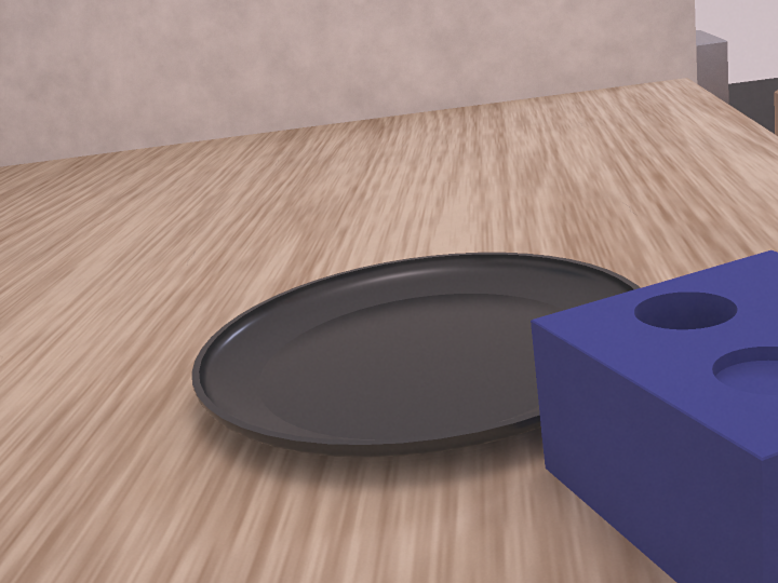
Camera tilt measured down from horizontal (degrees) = 20
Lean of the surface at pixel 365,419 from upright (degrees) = 90
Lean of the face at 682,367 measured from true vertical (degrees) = 90
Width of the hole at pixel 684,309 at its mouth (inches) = 1.4
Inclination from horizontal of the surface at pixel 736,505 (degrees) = 90
